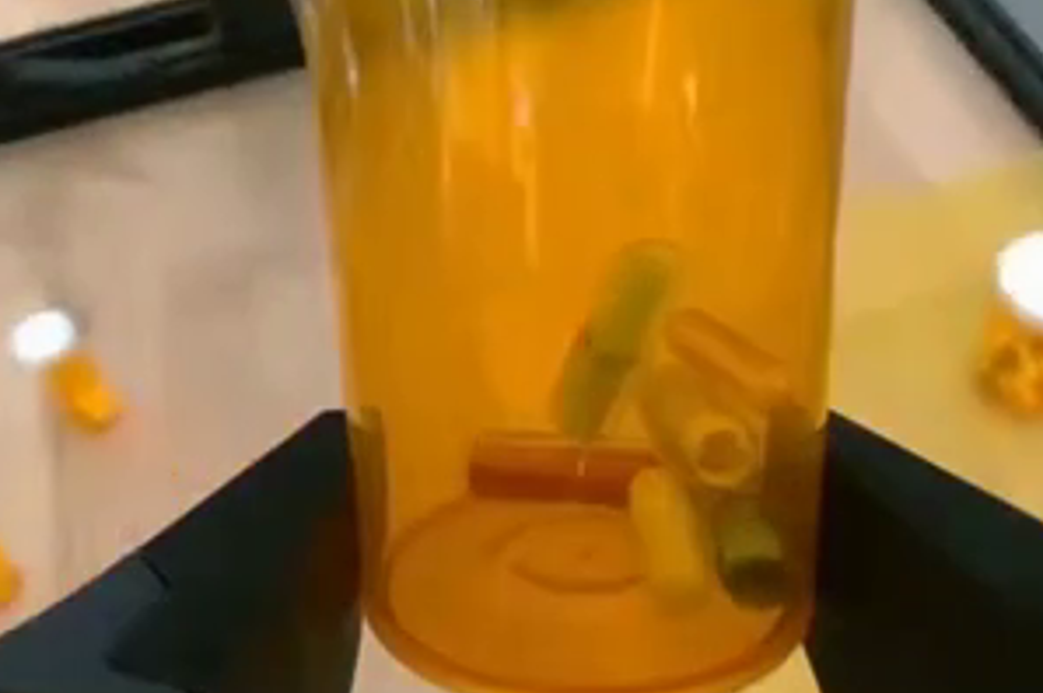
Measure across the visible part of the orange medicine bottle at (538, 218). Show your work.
Real size ≈ 3.8 cm
Edge pixels: (330, 231), (837, 200)
Size in the image = √((837 - 330)² + (231 - 200)²) = 508 px
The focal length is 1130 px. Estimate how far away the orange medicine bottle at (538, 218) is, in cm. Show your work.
Distance from the camera = focal length × real size / size in the image = 1130 × 3.8 / 508 = 8.5 cm
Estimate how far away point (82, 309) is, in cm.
56.9
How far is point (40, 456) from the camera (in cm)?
51.3
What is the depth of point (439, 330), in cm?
8.2
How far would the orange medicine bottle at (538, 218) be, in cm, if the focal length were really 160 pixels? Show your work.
Distance from the camera = focal length × real size / size in the image = 160 × 3.8 / 508 = 1.2 cm
